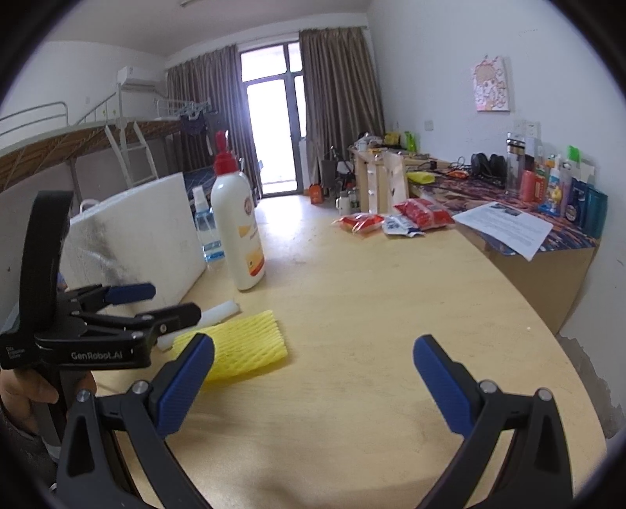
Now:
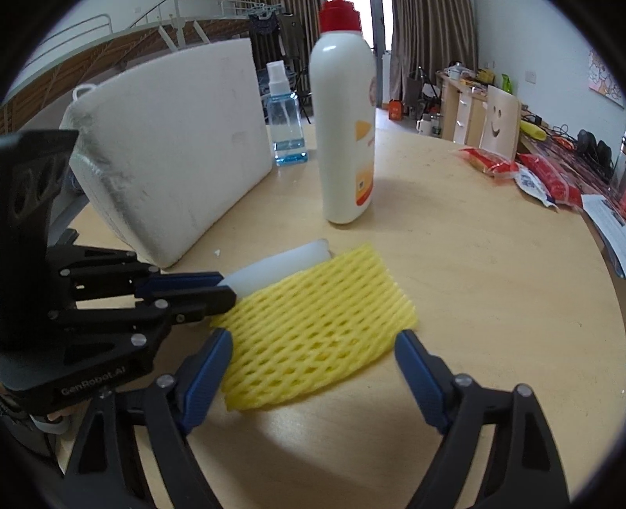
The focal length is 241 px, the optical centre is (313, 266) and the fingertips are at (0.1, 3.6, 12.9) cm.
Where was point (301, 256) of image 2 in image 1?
[220, 309]
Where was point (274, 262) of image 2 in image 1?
[206, 315]
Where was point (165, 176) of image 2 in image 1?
[145, 270]
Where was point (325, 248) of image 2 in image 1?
[234, 304]
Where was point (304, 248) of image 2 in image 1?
[222, 305]
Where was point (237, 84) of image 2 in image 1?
[177, 214]
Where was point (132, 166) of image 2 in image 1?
[128, 262]
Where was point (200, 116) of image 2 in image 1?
[158, 232]
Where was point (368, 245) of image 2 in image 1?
[259, 297]
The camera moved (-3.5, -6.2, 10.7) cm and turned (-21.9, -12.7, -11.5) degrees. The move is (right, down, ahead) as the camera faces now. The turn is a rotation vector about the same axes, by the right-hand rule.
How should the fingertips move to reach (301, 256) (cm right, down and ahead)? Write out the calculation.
Same point in image 1: (220, 309)
Lens distortion: small
With the camera's turn undone = (220, 309) rotated by (21.9, 12.7, 11.5) degrees = (279, 203)
Parallax in y = 203 - 256 = -53 px
Pixels from centre = 203 - 266 = -63 px
Depth = (focal length * move down - pixels from centre * move ahead) / parallax = (241 * (-6.2) - (-63) * 10.7) / (-53) = (-1494.2 - (-674.1)) / (-53) = -820.1 / (-53) = 15.5 cm
Right of the camera = (x - centre x) * depth / focal length = (301 - 313) * 15.5 / 241 = -0.8 cm
Down from the camera = (y - centre y) * depth / focal length = (256 - 266) * 15.5 / 241 = -0.6 cm
Offset = (right, down, depth) - fingertips = (-0.8, -0.6, 15.5) - (0.1, 3.6, 12.9) = (-0.9, -4.2, 2.6) cm
If I closed now, would that point be between the fingertips? no
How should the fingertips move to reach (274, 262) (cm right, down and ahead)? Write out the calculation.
Same point in image 1: (206, 315)
Lens distortion: too large to triangulate
Depth ≈ 16.0 cm
Right of the camera = (x - centre x) * depth / focal length = (274 - 313) * 16.0 / 241 = -2.6 cm
Down from the camera = (y - centre y) * depth / focal length = (262 - 266) * 16.0 / 241 = -0.3 cm
Offset = (right, down, depth) - fingertips = (-2.6, -0.3, 16.0) - (0.1, 3.6, 12.9) = (-2.7, -3.9, 3.1) cm
If I closed now, would that point be between the fingertips? no
